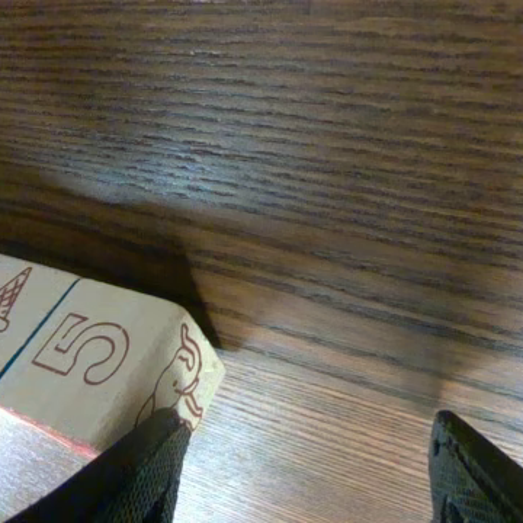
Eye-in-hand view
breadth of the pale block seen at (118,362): 4.1 cm.
